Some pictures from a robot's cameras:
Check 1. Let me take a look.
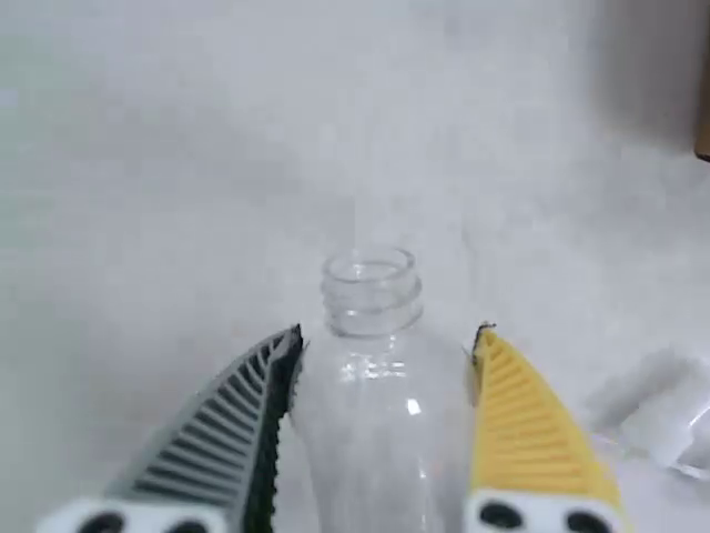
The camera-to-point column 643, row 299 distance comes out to 20.0 cm.
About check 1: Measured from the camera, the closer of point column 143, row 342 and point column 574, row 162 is point column 574, row 162.
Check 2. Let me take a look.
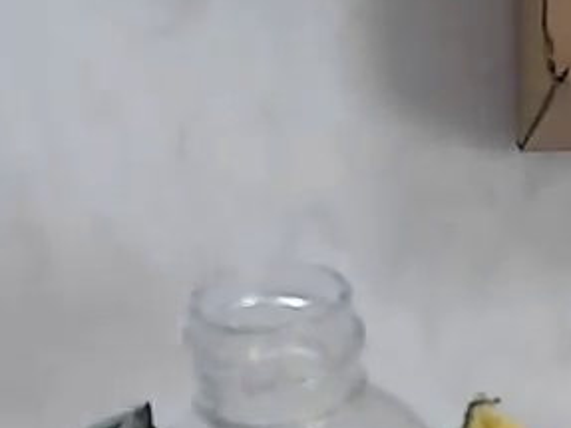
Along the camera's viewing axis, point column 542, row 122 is 19.5 cm out.
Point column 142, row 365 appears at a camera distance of 22.1 cm.
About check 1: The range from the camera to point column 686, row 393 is 21.4 cm.
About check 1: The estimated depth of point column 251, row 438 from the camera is 9.2 cm.
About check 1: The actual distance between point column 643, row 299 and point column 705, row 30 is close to 9.8 cm.
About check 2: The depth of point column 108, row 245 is 22.7 cm.
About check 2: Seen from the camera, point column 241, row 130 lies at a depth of 22.7 cm.
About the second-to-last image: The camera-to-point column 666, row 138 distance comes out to 17.9 cm.
